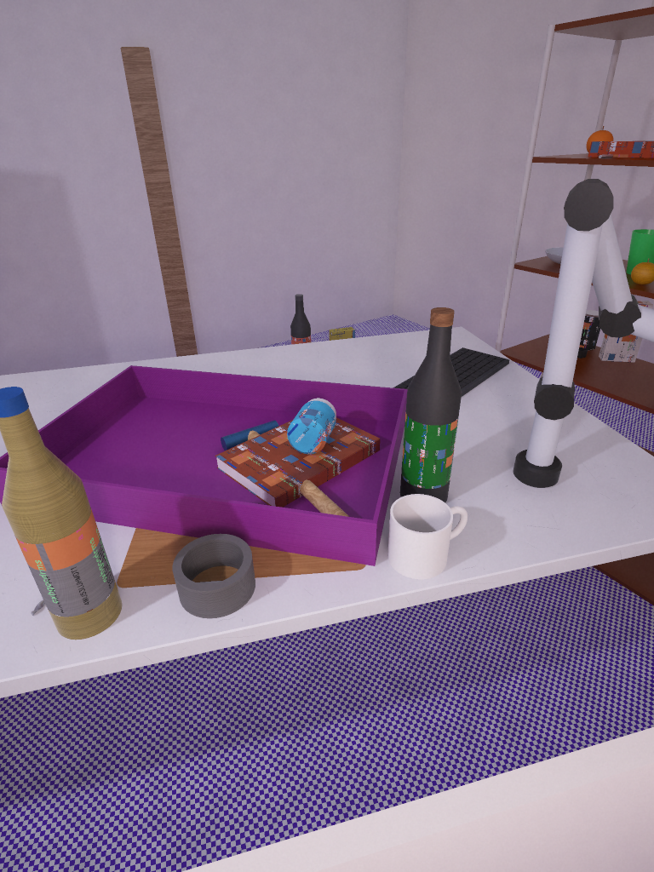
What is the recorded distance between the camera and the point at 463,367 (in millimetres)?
1205

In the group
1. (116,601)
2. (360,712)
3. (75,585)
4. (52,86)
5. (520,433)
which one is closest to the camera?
(75,585)

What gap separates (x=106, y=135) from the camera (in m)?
2.42

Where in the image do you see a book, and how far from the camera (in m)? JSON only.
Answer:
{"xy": [290, 467], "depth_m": 0.835}

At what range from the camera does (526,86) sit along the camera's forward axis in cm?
257.6

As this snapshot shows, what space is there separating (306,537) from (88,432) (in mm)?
545

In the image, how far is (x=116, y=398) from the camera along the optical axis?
3.447 ft

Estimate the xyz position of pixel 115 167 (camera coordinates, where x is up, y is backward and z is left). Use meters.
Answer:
(1.332, -2.498, 1.049)

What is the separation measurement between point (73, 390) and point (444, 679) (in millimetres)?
1179

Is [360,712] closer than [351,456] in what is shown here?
No

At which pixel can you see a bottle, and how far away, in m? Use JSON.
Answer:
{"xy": [432, 415], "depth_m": 0.695}

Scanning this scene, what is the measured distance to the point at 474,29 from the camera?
2.71m

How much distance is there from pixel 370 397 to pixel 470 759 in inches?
34.23

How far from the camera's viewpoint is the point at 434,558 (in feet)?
2.11

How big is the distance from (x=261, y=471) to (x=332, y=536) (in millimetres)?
208

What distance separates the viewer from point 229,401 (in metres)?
1.08

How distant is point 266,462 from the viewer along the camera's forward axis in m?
0.85

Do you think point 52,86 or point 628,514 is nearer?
point 628,514

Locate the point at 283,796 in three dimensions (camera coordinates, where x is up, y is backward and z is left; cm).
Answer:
(-78.6, -109.8, 9.4)
